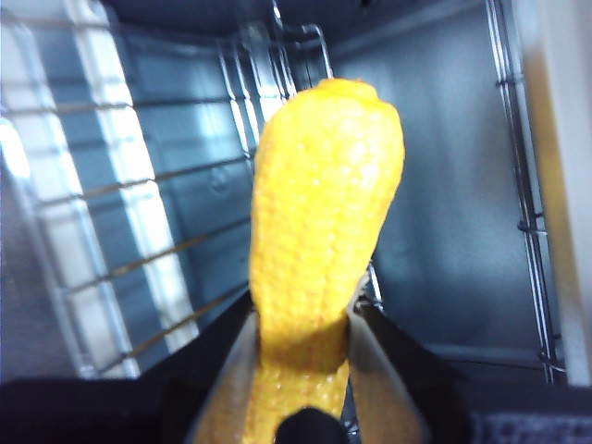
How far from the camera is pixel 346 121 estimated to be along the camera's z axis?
0.096 meters

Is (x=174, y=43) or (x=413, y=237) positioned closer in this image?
(x=174, y=43)

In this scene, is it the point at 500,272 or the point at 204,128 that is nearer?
the point at 204,128

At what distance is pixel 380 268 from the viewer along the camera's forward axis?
0.325m

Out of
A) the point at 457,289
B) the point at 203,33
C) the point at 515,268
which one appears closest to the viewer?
the point at 203,33

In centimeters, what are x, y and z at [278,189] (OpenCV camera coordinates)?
(-0.6, -0.8, 10.3)

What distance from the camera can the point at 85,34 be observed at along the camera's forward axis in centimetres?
18.8

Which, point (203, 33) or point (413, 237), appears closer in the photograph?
point (203, 33)

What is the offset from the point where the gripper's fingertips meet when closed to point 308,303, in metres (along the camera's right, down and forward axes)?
(0.001, -0.004, -0.023)

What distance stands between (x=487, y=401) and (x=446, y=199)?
23.7 cm

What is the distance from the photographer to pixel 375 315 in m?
0.111

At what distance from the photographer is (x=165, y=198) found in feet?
0.713

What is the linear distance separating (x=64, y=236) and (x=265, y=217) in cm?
11.4

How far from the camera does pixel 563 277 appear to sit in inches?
4.54

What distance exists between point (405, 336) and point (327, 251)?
28 millimetres

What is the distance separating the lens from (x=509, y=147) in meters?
0.255

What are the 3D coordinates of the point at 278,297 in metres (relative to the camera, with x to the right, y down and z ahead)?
(-0.007, 0.021, 0.112)

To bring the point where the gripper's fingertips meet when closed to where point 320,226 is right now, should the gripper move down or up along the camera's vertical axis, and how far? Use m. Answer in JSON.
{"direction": "up", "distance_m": 0.025}

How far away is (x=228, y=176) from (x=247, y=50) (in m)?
0.081

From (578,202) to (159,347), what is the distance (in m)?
0.185

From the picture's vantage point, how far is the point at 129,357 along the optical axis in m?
0.193

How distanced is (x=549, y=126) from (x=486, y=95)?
6.58 inches

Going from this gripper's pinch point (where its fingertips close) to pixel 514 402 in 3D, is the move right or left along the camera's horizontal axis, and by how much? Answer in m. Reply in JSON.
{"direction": "right", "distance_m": 0.029}

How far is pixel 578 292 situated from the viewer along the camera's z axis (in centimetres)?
11.2

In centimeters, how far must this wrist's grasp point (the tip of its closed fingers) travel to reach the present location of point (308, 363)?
2.2

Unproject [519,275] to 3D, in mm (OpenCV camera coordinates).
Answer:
(141, 36, 274)

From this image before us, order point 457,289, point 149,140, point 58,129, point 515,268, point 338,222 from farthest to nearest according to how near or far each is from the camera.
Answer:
point 457,289, point 515,268, point 149,140, point 58,129, point 338,222
